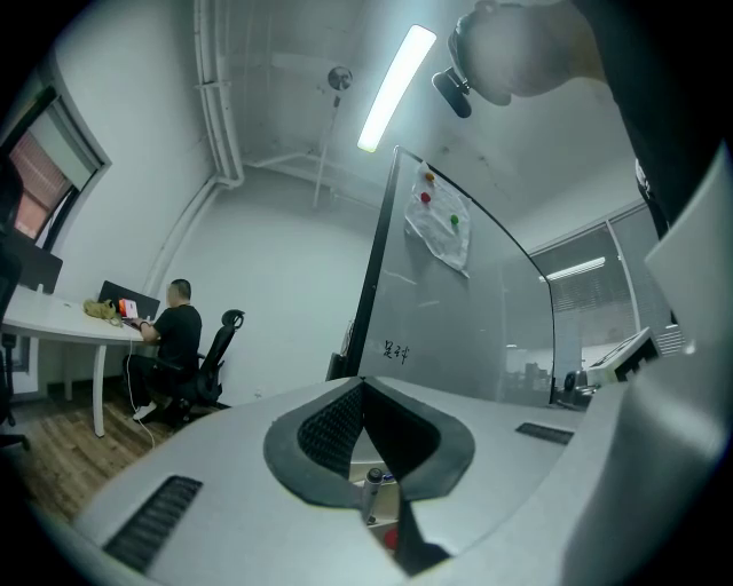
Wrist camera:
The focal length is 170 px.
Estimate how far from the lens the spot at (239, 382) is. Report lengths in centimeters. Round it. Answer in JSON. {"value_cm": 157}
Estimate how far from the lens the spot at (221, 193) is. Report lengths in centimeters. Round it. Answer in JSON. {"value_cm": 181}
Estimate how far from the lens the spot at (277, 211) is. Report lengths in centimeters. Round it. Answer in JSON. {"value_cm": 210}
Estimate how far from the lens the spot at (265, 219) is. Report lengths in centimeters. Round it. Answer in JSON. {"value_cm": 201}
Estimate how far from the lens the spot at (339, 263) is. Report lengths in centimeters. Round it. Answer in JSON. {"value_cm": 228}
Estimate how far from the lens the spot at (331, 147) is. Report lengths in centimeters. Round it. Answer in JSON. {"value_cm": 193}
